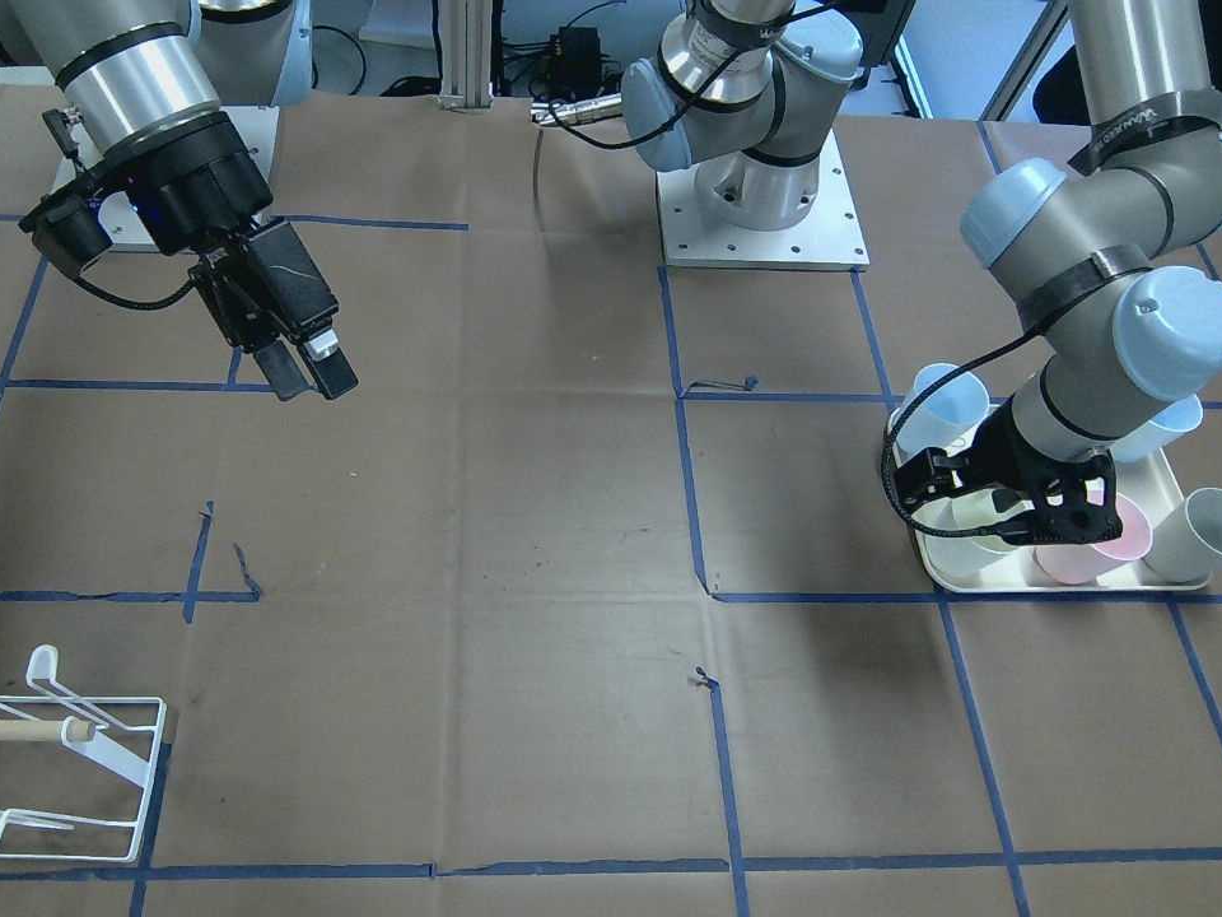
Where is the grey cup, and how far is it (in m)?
(1212, 529), 0.882 m
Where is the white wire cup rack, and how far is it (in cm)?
(42, 773), 75.7 cm
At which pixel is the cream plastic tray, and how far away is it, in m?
(1139, 581), 0.892 m
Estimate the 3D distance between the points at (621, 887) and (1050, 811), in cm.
38.8
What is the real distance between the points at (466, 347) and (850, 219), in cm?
52.3
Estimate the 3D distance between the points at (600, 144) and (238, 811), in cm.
87.4
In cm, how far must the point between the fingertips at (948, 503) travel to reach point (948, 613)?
11.2
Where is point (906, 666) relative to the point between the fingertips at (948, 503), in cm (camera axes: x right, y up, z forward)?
-4.1, -15.4, -0.4
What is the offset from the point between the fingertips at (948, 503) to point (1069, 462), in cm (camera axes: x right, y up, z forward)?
0.7, 3.8, -17.6
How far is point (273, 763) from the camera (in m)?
0.770
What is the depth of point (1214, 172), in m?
0.630
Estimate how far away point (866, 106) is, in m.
2.276
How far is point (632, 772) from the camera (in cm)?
77.9
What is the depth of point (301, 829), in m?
0.744
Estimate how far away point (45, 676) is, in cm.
64.1
